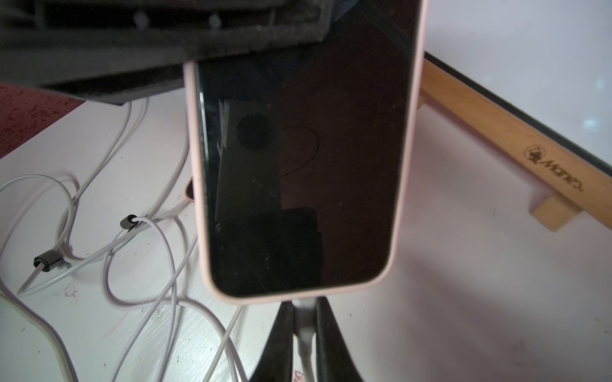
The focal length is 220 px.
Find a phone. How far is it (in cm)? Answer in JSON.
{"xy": [300, 118], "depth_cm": 7.2}
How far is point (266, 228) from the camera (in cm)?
7.6
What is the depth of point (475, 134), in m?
0.218
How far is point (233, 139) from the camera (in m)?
0.069
